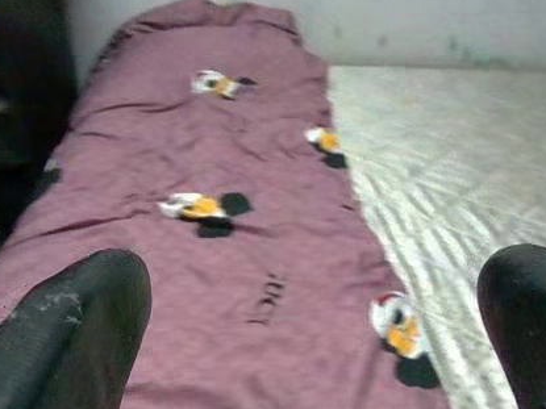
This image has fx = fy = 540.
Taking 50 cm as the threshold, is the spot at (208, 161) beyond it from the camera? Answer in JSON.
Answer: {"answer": true}
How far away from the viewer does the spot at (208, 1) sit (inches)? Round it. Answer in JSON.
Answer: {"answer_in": 50}
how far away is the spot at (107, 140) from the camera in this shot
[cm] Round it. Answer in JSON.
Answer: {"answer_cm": 91}
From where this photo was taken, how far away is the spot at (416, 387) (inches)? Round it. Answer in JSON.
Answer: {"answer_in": 19}
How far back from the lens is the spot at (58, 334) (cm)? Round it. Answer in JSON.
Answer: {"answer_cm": 7}
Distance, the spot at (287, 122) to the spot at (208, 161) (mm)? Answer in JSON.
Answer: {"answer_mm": 185}
